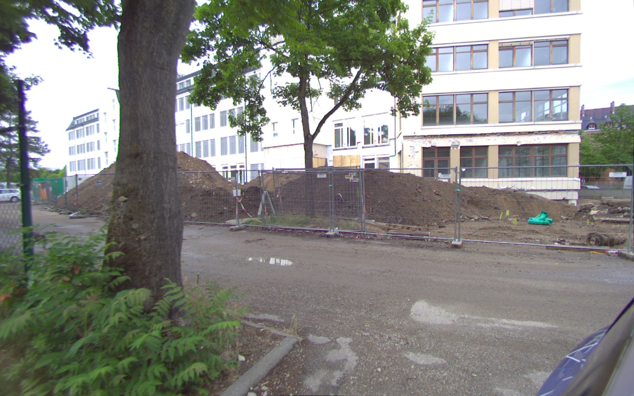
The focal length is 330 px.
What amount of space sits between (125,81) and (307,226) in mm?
8320

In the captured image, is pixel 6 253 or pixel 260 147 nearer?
pixel 6 253

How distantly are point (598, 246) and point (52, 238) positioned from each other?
34.0 ft

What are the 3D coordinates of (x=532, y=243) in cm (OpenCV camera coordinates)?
(587, 126, 878)

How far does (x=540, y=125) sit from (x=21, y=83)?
30554mm

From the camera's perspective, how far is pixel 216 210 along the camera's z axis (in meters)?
13.8

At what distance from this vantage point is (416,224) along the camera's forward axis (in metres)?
11.1

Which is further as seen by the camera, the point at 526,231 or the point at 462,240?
the point at 526,231

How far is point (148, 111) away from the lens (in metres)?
2.67

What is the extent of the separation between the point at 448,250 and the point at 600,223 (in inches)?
356

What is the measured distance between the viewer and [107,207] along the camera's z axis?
17.4 meters

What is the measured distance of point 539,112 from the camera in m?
30.6

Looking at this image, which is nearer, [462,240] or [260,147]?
[462,240]

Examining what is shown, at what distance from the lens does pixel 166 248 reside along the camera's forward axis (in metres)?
8.00

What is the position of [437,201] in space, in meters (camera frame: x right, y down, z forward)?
(5.42, 0.32, 14.30)

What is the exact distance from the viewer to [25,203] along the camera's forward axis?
2731 millimetres

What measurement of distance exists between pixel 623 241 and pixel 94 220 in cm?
1832

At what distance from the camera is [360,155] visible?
3554cm

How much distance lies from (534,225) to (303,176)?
29.5 feet

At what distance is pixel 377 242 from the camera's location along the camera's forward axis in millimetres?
8747

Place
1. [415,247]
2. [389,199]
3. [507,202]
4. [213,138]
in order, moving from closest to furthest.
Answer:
[415,247], [389,199], [507,202], [213,138]

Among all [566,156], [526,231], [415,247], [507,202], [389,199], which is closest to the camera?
[415,247]

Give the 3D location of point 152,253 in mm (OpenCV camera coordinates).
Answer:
(-3552, 1275, 7279)
